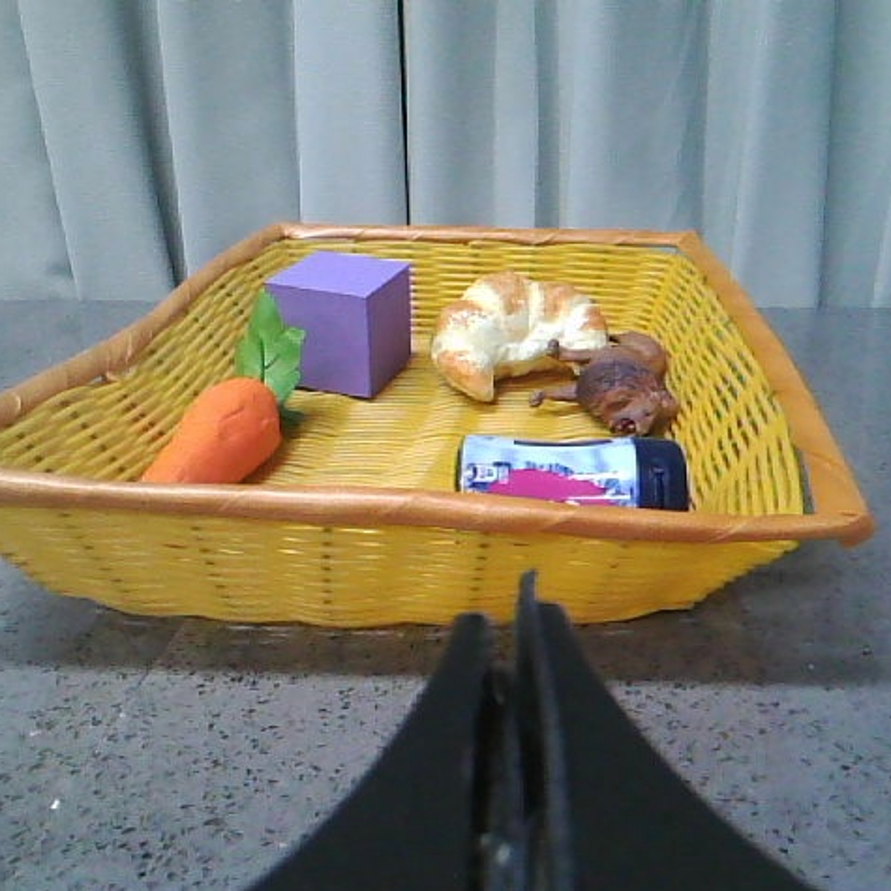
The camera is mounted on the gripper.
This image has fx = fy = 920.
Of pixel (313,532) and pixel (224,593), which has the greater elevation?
pixel (313,532)
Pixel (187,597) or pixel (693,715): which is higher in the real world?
pixel (187,597)
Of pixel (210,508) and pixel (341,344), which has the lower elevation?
pixel (341,344)
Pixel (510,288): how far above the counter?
65 mm
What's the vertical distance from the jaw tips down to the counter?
104 mm
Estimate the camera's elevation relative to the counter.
175 mm
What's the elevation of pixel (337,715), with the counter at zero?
0 mm
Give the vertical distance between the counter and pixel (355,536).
53 mm
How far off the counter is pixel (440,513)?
63 mm
